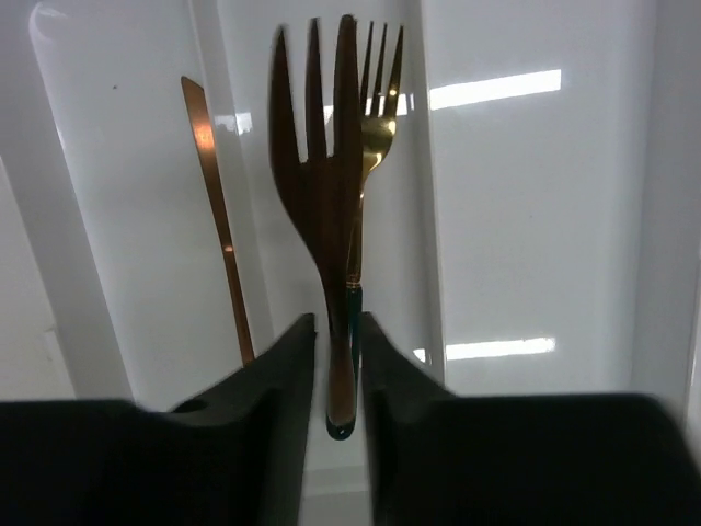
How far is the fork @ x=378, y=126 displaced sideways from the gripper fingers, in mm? Right: 17 mm.
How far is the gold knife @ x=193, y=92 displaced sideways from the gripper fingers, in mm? Left: 62 mm.
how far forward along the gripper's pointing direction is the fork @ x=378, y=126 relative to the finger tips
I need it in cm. Roughly 8.3 cm.
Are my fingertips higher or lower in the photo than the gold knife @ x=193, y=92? Lower.
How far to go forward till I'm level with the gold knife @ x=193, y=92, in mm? Roughly 93 mm.
